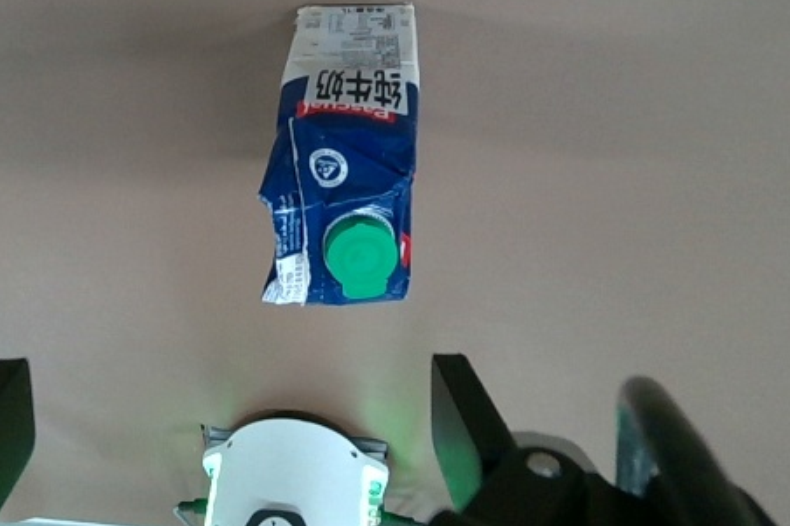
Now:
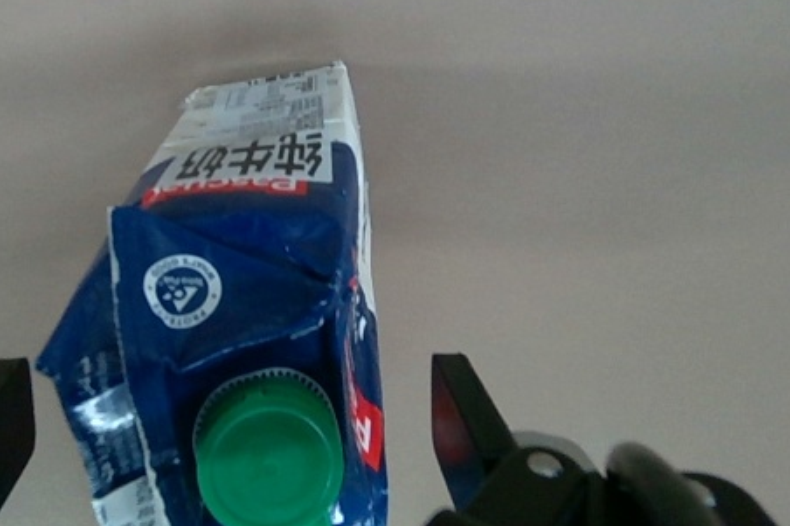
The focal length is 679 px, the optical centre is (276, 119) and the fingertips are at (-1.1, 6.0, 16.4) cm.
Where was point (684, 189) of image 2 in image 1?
[635, 124]
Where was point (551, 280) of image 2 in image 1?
[534, 170]
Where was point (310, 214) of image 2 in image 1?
[396, 135]
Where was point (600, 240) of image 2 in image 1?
[571, 149]
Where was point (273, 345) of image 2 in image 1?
[370, 201]
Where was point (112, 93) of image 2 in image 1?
[243, 1]
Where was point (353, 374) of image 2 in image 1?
[403, 220]
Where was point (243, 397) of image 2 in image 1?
[353, 224]
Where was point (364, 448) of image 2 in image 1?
[401, 256]
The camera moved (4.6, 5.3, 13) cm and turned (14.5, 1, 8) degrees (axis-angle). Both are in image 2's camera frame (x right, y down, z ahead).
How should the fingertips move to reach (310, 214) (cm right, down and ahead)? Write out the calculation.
In image 1: (396, 135)
Lens distortion: small
Without the rotation = (396, 135) rotated by (-14.5, -1, -8) degrees = (401, 294)
Shift in x = 401 - 310 = 91 px
Pixels from centre = 401 - 276 = 125 px
Depth = (focal length * move right - pixels from centre * move ahead) / shift = (679 * 4.6 - 125 * 13) / 91 = (3123.4 - 1625) / 91 = 1498.4 / 91 = 16.5 cm
Right of the camera = (x - centre x) * depth / focal length = (310 - 276) * 16.5 / 679 = 0.8 cm
Down from the camera = (y - centre y) * depth / focal length = (214 - 119) * 16.5 / 679 = 2.3 cm
Offset = (right, down, depth) - fingertips = (0.8, 2.3, 16.5) - (-1.1, 6.0, 16.4) = (1.9, -3.7, 0.1) cm
Is that point where the fingertips would close? no
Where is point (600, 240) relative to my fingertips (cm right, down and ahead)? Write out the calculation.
In image 1: (571, 149)
Lens distortion: small
Without the rotation = (571, 149) rotated by (-14.5, -1, -8) degrees = (581, 283)
Shift in y = 283 - 240 = 43 px
Pixels from centre = 283 - 119 = 164 px
Depth = (focal length * move down - pixels from centre * move ahead) / shift = (679 * 5.3 - 164 * 13) / 43 = (3598.7 - 2132) / 43 = 1466.7 / 43 = 34.1 cm
Right of the camera = (x - centre x) * depth / focal length = (600 - 276) * 34.1 / 679 = 16.3 cm
Down from the camera = (y - centre y) * depth / focal length = (240 - 119) * 34.1 / 679 = 6.1 cm
Offset = (right, down, depth) - fingertips = (16.3, 6.1, 34.1) - (-1.1, 6.0, 16.4) = (17.4, 0.1, 17.7) cm
Is that point where the fingertips would close? no
